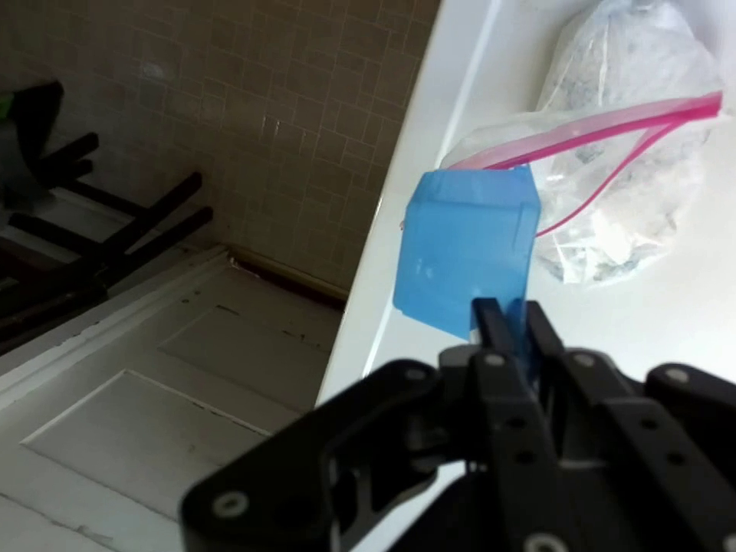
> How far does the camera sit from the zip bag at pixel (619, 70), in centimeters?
Approx. 35.6 centimeters.
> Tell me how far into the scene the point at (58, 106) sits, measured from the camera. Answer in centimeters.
Approx. 160.5 centimeters.
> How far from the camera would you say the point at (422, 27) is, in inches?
Approx. 49.9 inches.
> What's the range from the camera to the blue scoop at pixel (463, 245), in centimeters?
Approx. 16.5 centimeters.
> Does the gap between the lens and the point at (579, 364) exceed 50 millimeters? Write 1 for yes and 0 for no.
1
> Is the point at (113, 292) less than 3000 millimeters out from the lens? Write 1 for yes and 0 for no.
1
